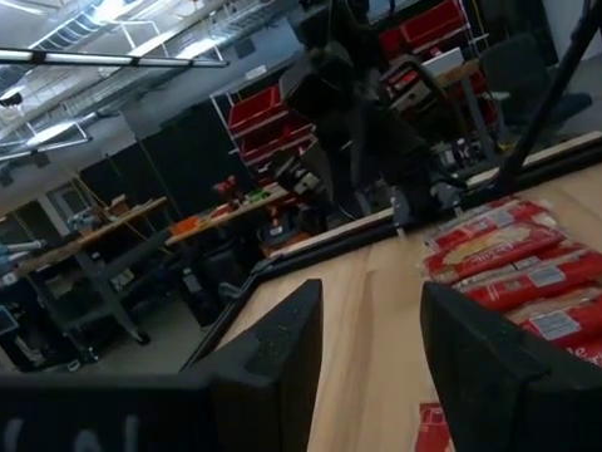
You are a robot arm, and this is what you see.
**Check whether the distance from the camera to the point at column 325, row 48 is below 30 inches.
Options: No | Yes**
Yes

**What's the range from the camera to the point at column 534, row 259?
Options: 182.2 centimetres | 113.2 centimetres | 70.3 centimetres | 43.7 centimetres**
43.7 centimetres

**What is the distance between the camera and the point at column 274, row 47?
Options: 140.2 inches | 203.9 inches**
203.9 inches

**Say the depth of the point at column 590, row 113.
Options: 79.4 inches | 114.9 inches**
114.9 inches

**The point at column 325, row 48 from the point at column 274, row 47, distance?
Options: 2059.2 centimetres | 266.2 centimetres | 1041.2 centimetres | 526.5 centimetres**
526.5 centimetres

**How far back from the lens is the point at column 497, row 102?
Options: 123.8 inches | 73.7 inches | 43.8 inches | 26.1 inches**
123.8 inches

